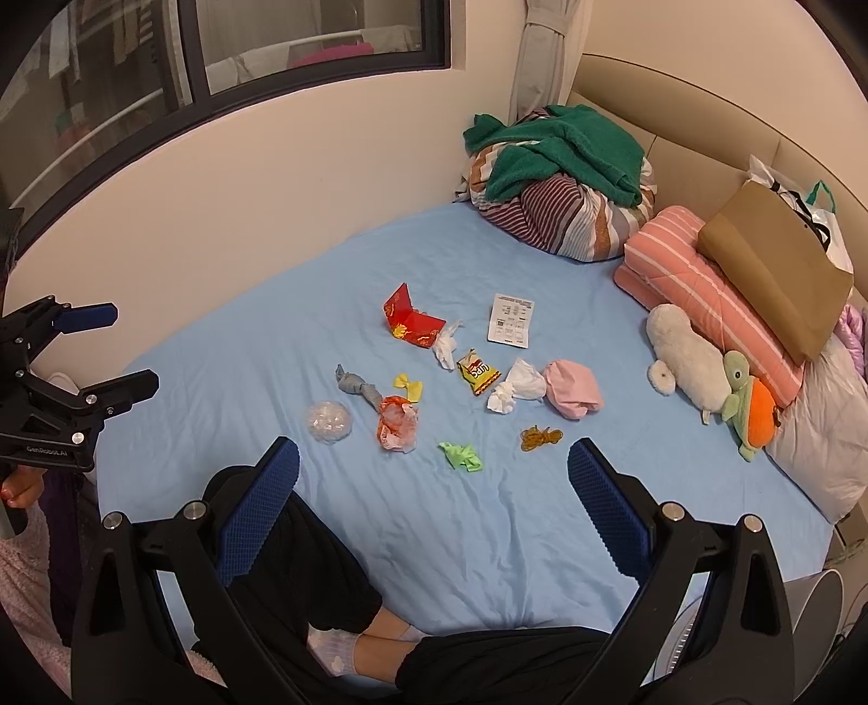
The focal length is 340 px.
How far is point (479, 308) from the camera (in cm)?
76.7
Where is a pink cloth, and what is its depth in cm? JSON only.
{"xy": [570, 385], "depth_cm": 55.6}
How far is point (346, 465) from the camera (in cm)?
54.0
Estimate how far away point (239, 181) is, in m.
0.653
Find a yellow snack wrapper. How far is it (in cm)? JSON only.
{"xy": [477, 373], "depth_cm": 62.7}
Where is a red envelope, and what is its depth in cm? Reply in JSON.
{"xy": [411, 326], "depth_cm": 73.0}
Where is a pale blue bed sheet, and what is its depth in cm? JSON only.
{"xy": [495, 546], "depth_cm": 44.8}
